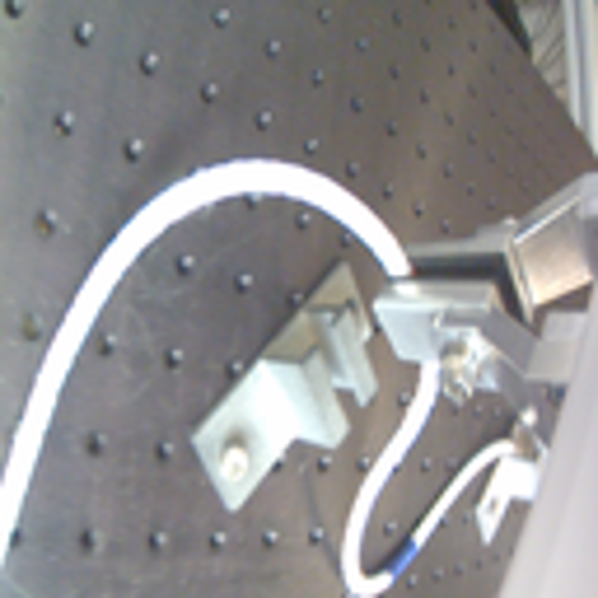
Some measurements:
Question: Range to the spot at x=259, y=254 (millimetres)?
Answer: 185 mm.

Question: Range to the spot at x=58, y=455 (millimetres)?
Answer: 138 mm.

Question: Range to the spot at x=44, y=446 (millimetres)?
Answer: 135 mm.

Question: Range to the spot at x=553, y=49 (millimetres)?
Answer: 1393 mm.

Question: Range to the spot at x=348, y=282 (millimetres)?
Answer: 208 mm.

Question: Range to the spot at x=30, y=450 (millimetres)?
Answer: 118 mm.

